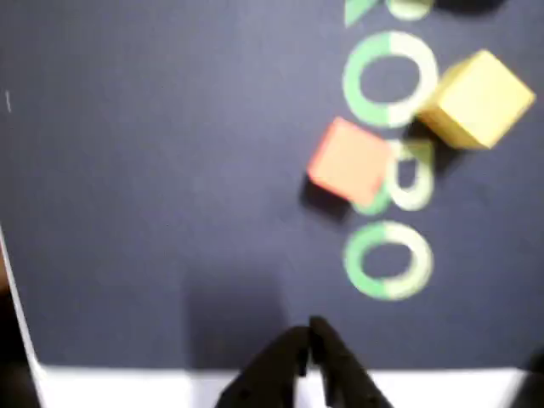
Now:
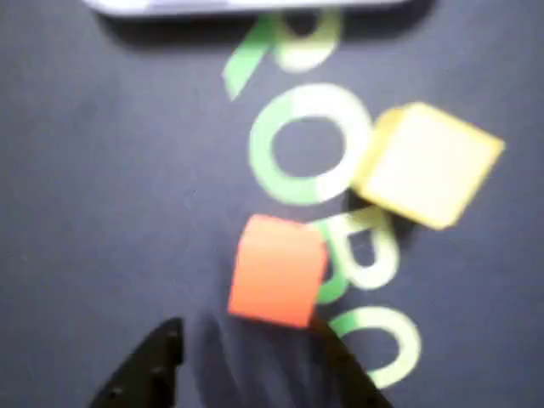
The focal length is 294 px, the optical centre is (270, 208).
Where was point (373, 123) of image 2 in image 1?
[440, 73]
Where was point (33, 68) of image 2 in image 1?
out of view
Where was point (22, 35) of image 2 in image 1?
out of view
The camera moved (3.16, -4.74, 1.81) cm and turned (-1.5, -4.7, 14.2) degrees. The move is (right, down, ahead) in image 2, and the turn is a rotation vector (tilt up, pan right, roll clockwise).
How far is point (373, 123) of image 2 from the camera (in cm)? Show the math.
Match in image 1: (440, 73)
Lens distortion: small
Corrected for the turn = (440, 73) rotated by (1.5, 4.7, -14.2) degrees = (434, 14)
Disparity in y = 14 − 123 = -109 px
Pixels from centre = 14 − 208 = -194 px
Depth = (focal length × move down − pixels from centre × move ahead) ÷ disparity = (294 × (-4.74) − (-194) × 1.81) ÷ (-109) = (-1393.56 − (-351.14)) ÷ (-109) = -1042.42 ÷ (-109) = 9.6 cm
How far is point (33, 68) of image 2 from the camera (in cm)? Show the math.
Match in image 1: out of view, so can't triangulate
Estimated depth ≈ 10.1 cm
